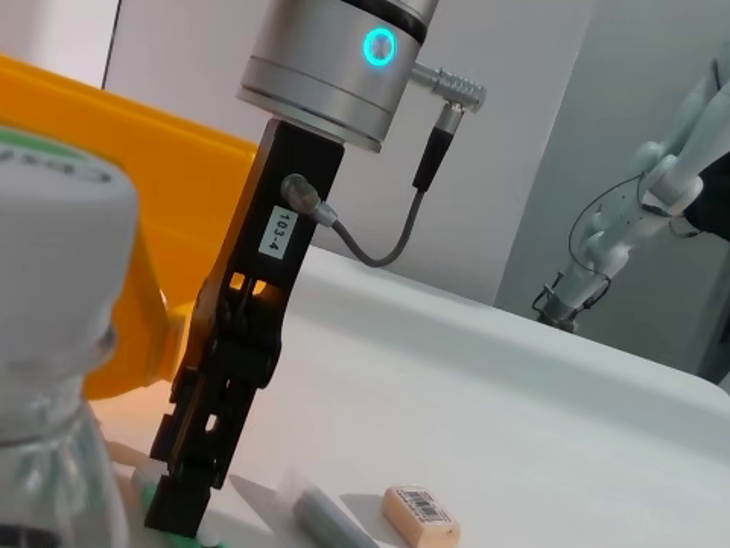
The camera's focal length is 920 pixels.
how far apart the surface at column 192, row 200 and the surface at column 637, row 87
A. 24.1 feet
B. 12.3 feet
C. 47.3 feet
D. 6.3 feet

D.

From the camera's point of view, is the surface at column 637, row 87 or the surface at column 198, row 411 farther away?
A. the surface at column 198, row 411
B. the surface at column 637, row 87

B.

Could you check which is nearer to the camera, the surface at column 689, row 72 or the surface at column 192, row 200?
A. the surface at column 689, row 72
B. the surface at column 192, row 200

B.

